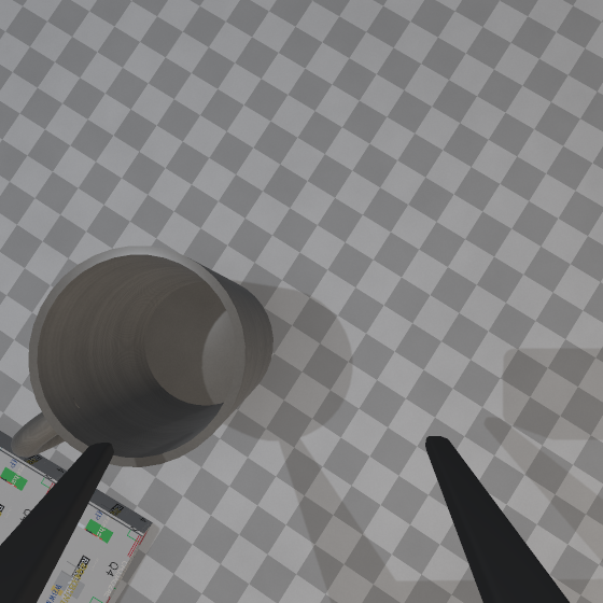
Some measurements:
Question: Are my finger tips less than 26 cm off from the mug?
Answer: yep

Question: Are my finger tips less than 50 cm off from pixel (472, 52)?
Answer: yep

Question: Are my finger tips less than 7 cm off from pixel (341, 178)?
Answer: nope

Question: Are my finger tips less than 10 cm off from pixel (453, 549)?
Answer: nope

